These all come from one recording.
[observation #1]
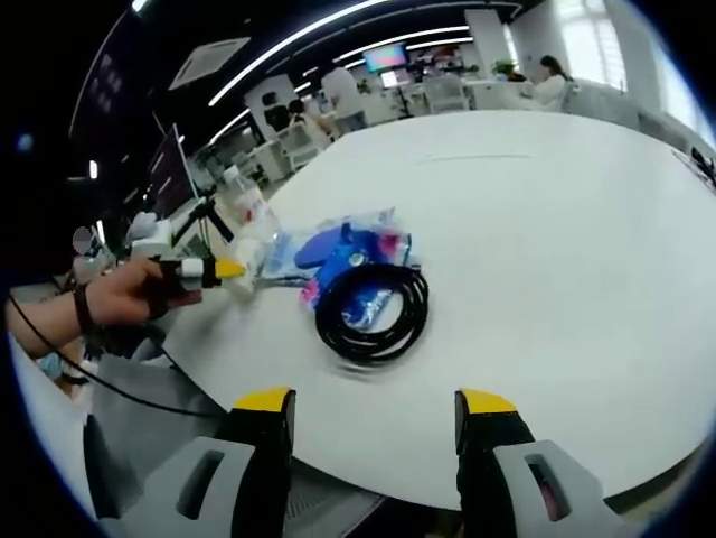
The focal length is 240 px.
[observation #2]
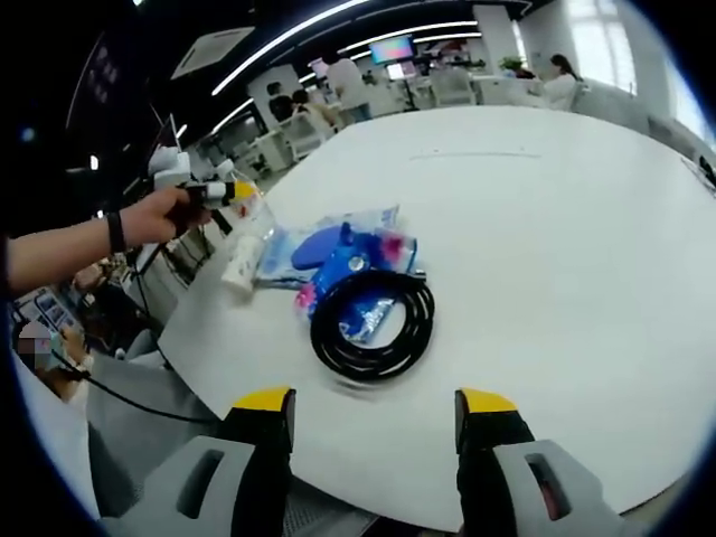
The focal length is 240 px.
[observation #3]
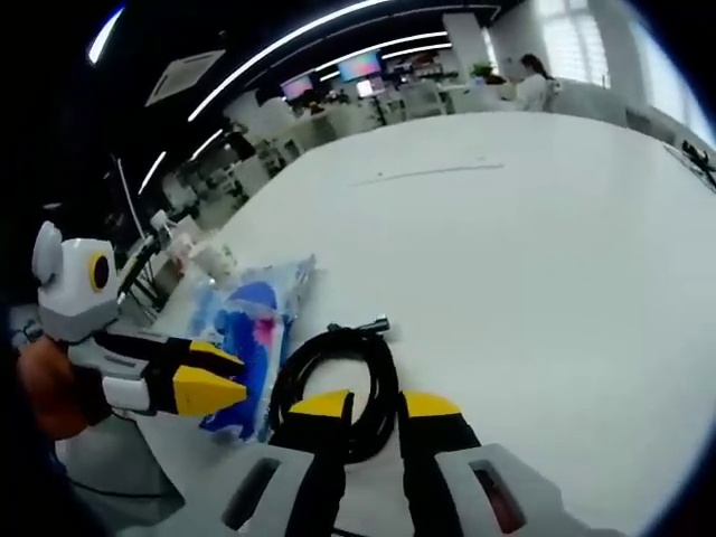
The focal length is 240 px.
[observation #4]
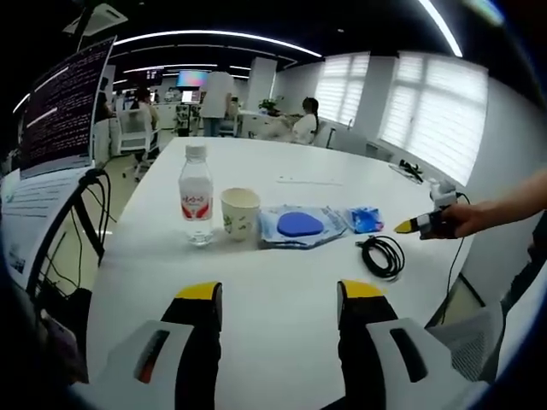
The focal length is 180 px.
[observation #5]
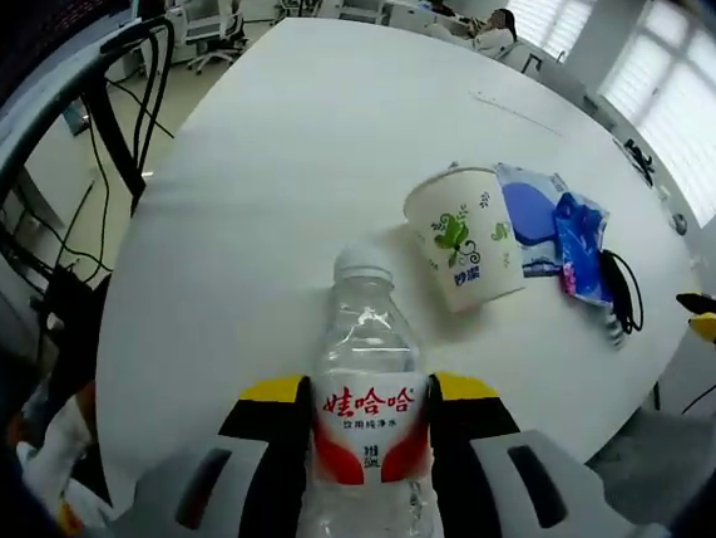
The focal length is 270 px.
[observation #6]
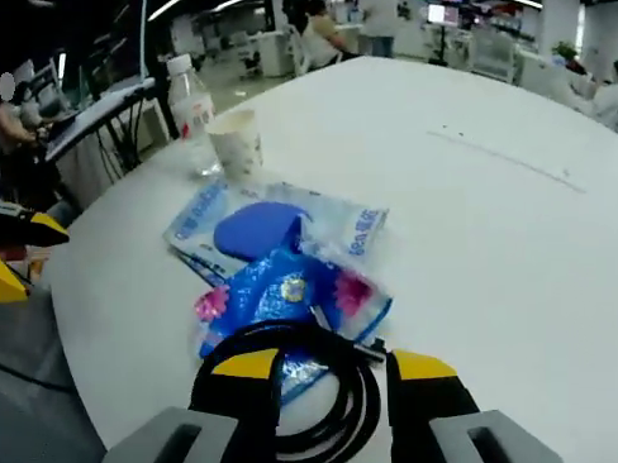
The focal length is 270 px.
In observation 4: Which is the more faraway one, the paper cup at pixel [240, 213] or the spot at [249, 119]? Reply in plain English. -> The spot at [249, 119] sits farther back.
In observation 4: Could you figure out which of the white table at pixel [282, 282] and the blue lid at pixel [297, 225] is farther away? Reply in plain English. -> The blue lid, I'd say.
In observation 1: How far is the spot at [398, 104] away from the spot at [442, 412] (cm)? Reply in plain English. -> They're about 393 cm apart.
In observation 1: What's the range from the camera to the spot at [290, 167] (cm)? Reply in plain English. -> That's 350 cm.
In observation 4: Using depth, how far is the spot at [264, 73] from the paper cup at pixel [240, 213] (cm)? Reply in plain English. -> Estimated: 632 cm.
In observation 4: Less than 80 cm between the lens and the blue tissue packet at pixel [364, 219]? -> Yes
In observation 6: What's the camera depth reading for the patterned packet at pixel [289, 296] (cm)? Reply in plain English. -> 20 cm, roughly.
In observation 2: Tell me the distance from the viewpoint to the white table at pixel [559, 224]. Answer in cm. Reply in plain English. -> Close to 23 cm.
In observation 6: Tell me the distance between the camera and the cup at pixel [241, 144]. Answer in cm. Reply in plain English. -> That's 29 cm.
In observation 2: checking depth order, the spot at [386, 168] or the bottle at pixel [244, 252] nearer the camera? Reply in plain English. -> The bottle at pixel [244, 252] is closest.
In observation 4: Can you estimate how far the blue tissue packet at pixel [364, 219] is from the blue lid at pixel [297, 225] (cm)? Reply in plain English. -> Somewhere around 22 cm.
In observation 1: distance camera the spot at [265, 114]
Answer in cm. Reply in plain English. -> Looks like 243 cm.
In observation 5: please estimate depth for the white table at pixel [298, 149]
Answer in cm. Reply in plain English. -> Somewhere near 23 cm.
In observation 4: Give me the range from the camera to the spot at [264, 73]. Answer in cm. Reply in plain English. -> 488 cm from the camera.
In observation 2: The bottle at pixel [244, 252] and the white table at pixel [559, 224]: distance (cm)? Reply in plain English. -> approx 44 cm
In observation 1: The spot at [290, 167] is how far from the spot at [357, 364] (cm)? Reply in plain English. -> Roughly 404 cm in a straight line.
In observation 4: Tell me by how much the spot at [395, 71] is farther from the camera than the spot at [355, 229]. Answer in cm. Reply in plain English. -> Around 159 cm, I think.
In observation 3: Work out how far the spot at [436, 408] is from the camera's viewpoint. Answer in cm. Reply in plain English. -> That's 8 cm.
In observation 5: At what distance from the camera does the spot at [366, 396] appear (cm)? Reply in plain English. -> Roughly 9 cm.
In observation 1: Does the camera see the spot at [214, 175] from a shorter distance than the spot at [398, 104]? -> No
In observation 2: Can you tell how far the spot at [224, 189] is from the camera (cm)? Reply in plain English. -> It's 31 cm away.
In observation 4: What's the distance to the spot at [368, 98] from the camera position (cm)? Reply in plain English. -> Approximately 274 cm.
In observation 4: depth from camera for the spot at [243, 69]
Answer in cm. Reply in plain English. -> Looks like 524 cm.
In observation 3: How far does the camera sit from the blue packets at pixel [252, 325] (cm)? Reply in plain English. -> About 22 cm.
